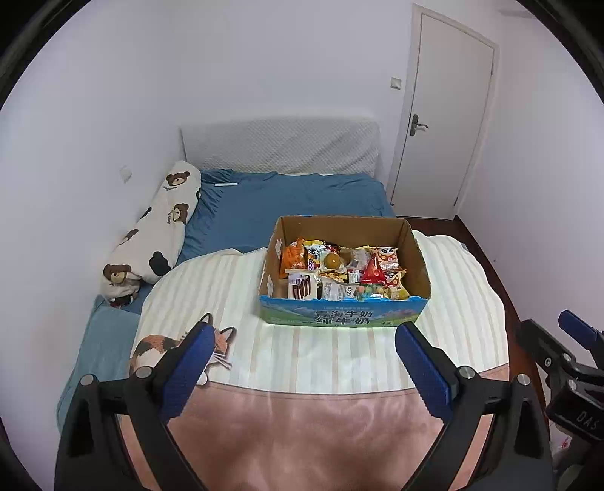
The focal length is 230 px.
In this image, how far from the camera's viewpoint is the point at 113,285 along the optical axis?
0.805 meters

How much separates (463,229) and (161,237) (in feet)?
9.269

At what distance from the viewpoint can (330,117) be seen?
1.503 meters

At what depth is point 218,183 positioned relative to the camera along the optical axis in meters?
1.705

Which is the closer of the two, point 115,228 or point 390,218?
point 390,218

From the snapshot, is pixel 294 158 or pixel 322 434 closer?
pixel 322 434

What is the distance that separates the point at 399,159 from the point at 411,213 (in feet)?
2.241

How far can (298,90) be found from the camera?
1366 mm

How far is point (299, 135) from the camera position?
1.601 metres

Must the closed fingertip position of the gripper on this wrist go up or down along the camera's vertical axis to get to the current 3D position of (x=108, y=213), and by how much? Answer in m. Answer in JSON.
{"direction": "up", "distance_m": 0.261}

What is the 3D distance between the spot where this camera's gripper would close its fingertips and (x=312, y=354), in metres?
0.351

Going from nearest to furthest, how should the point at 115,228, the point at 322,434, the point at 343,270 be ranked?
1. the point at 322,434
2. the point at 343,270
3. the point at 115,228

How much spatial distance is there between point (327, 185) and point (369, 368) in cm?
147.5

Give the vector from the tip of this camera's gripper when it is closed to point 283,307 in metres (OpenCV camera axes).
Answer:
(-0.035, 0.061, 0.308)

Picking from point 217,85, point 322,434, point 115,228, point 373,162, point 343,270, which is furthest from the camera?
point 373,162

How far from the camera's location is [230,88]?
51.54 inches

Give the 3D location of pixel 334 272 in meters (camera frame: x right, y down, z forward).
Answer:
(0.079, 0.035, 0.539)

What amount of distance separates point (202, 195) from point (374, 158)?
1.407 m

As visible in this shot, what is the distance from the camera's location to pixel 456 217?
88.37 inches

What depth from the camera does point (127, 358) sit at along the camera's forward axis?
0.641 metres

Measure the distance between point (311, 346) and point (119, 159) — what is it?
1.322 metres

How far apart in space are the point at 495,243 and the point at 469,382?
2.387 metres

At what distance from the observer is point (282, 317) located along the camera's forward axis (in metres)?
0.469

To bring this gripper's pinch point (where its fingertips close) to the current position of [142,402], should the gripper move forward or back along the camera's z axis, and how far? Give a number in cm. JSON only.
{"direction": "back", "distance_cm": 8.1}

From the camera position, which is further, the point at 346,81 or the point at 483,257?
the point at 483,257

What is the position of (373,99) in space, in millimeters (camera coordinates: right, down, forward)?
(556, -1227, 1405)

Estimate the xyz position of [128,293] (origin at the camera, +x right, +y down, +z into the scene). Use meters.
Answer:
(-0.836, 0.171, 0.873)
